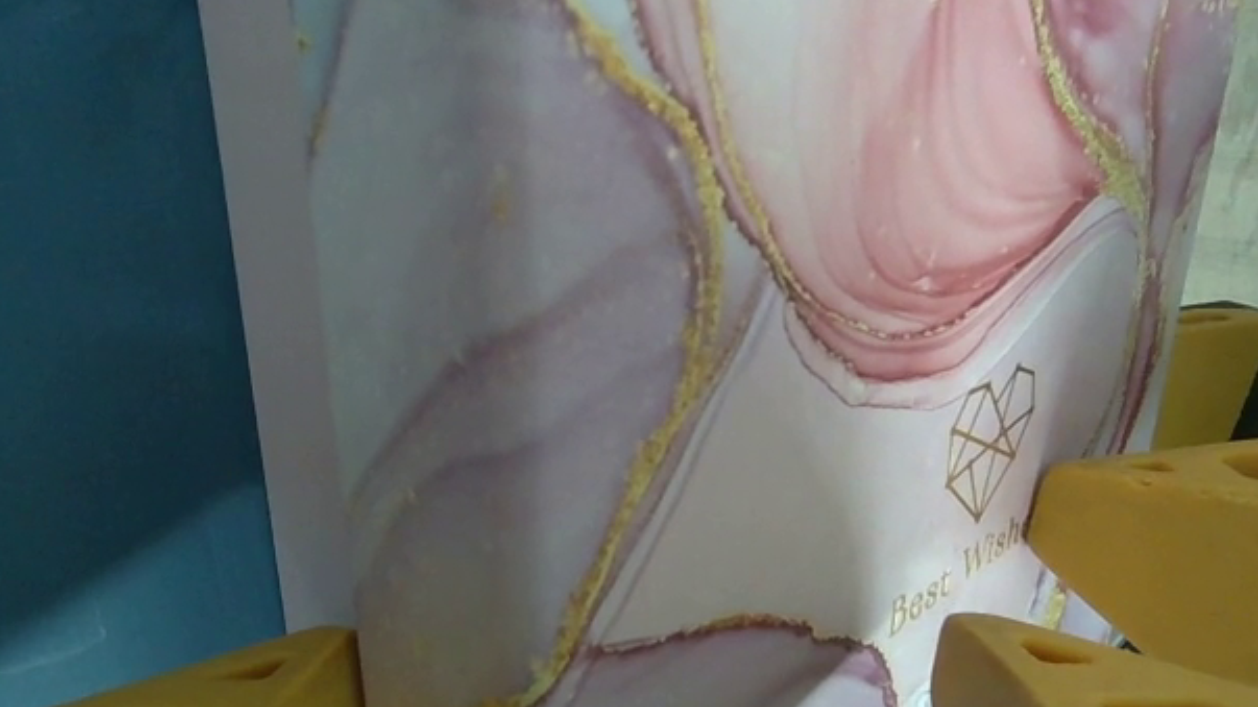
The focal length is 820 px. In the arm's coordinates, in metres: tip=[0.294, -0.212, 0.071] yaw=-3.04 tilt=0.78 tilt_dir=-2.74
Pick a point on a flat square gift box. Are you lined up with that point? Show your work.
Flat square gift box: pixel (733, 384)
Going straight down, the gripper lands at: (647, 654)
Error right in the picture ≈ -0.006 m, ignoring height (the point only appears right of the landing spot because of the viewpoint)
Error up in the picture ≈ 0.038 m
Picture right, in the arm's axes = (cos(yaw), sin(yaw)) = (cos(-3.04), sin(-3.04)) = (-0.995, -0.101)
Picture up, in the arm's axes = (-sin(yaw), cos(yaw)) = (0.101, -0.995)
Move = error right × picture right + error up × picture up = -0.006 × (-0.995, -0.101) + 0.038 × (0.101, -0.995) = (0.010, -0.037) m
Target = tip + move = (0.294, -0.212) + (0.010, -0.037) = (0.304, -0.249) m
Distance to move = √(0.010² + (-0.037)²) = 0.038 m
Lined up (within 0.02 m)? 0.038 ≥ 0.02, so no
